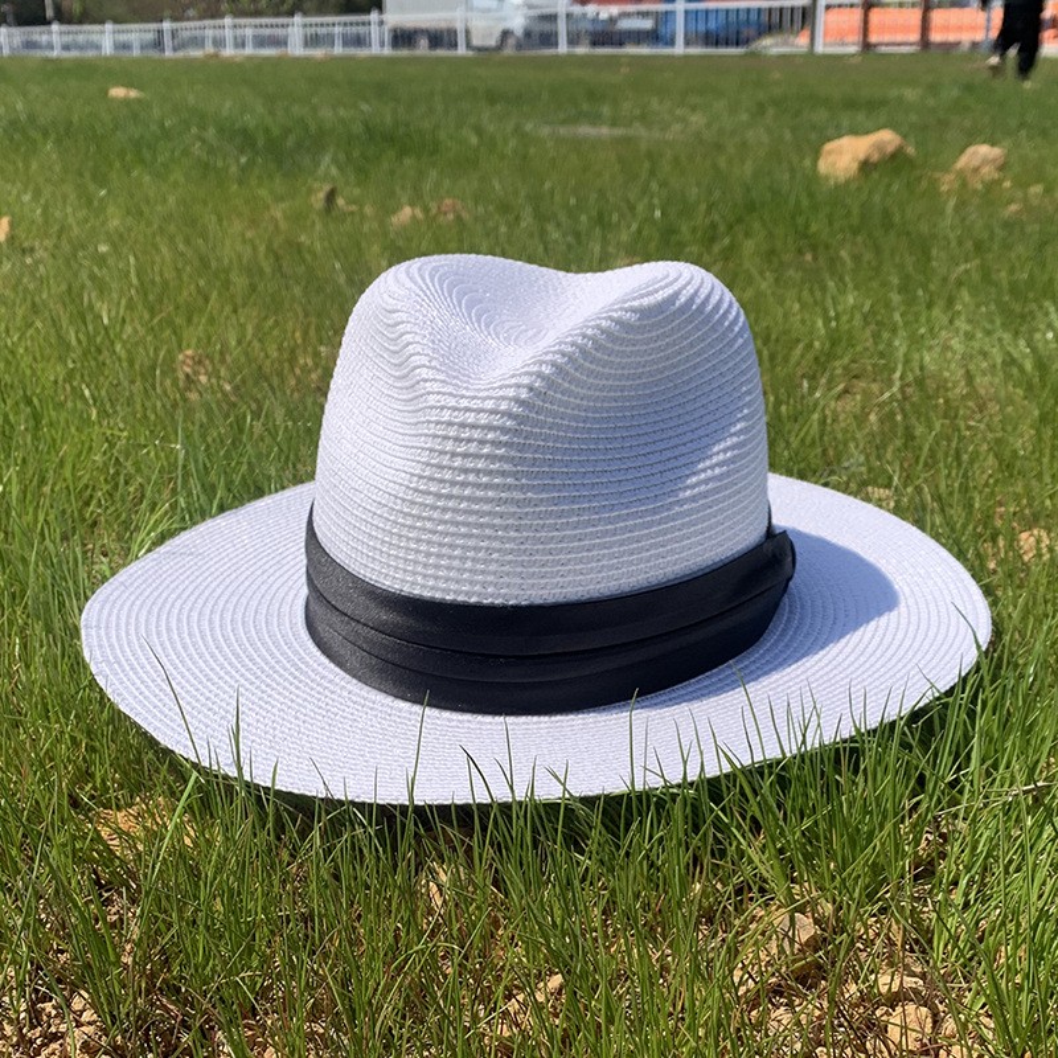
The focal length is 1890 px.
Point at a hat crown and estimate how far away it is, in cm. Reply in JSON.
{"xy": [540, 430], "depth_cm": 69.1}
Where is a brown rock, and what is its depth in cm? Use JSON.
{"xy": [858, 154], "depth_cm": 212.5}
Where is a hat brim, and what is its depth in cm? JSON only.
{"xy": [380, 746], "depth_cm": 69.1}
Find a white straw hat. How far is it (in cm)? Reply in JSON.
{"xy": [532, 561], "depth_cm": 69.5}
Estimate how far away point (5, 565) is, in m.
0.873
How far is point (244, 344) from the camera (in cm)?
125.9
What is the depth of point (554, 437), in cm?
69.3
